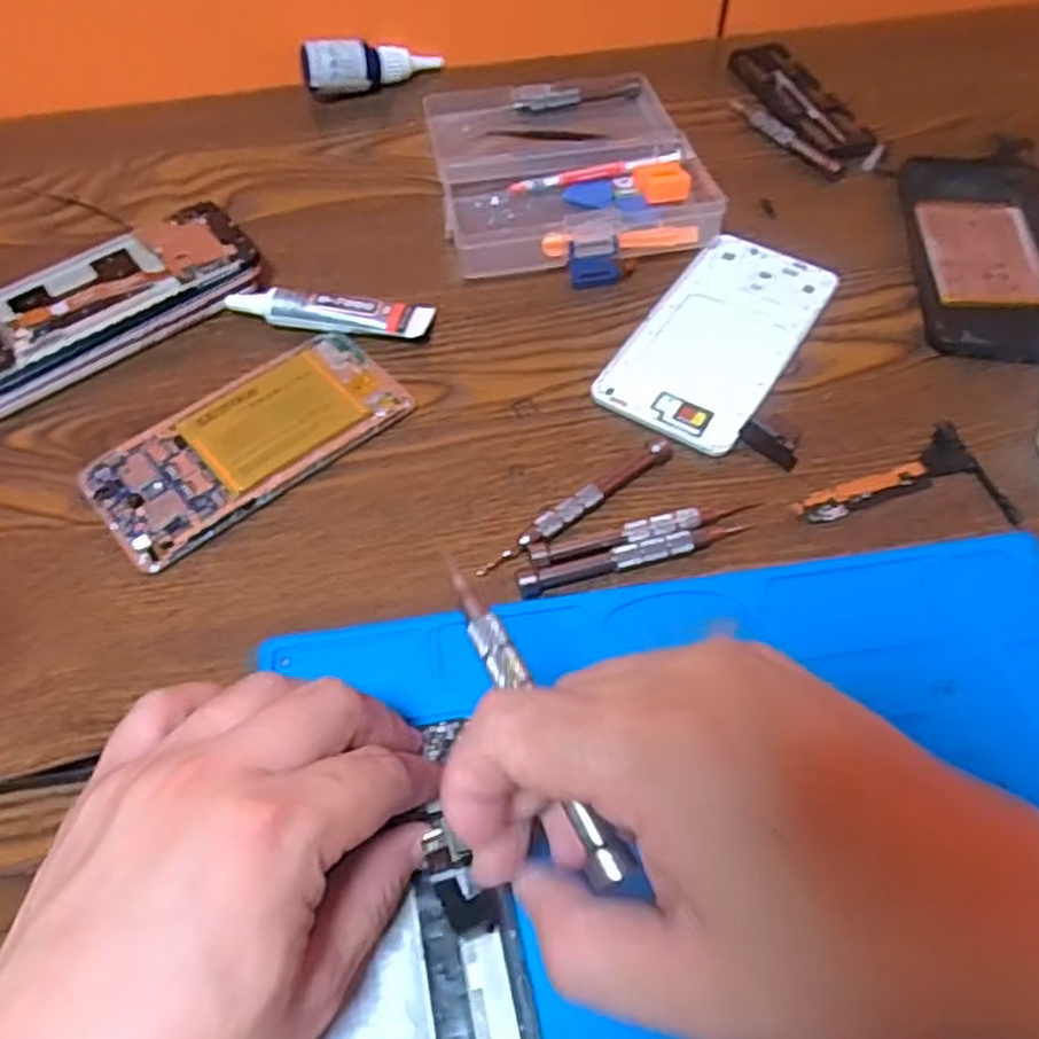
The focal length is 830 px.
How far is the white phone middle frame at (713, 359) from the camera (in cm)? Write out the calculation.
Opposite edges: (773, 250), (652, 430)
Real span across the view ≈ 11.0 cm
Span in the image = √((773 - 652)² + (430 - 250)²) = 217 px
Distance = focal length · real span / span in the image = 830 · 11.0 / 217 = 42.1 cm
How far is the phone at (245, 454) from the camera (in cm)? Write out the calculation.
Opposite edges: (107, 529), (371, 361)
Real span across the view ≈ 14.5 cm
Span in the image = √((371 - 107)² + (529 - 361)²) = 313 px
Distance = focal length · real span / span in the image = 830 · 14.5 / 313 = 38.5 cm
